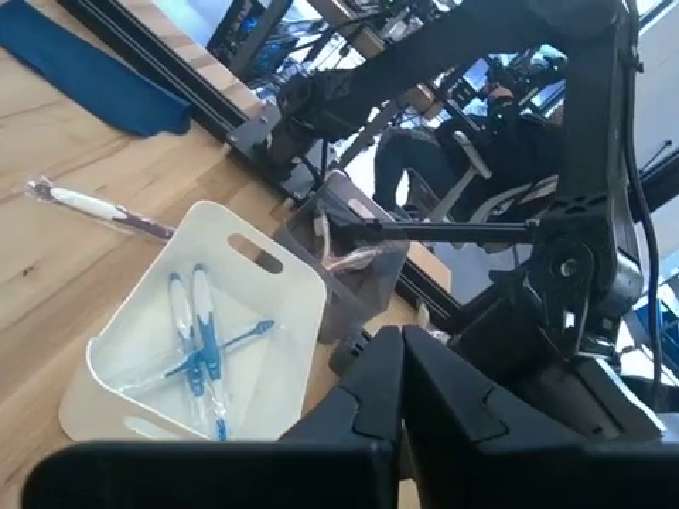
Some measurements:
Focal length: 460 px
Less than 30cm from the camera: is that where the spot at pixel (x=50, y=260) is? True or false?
false
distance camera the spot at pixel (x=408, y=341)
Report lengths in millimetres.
Estimated at 93mm.
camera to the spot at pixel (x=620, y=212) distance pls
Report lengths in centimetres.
The spot at pixel (x=620, y=212) sits about 29.1cm away.
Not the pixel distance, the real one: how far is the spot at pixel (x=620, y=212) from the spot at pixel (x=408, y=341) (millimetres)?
Straight line: 266mm.
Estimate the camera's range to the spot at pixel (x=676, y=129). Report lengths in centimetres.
Its depth is about 348.9cm.
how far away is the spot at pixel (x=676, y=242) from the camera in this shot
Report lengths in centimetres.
Estimated at 353.5cm.
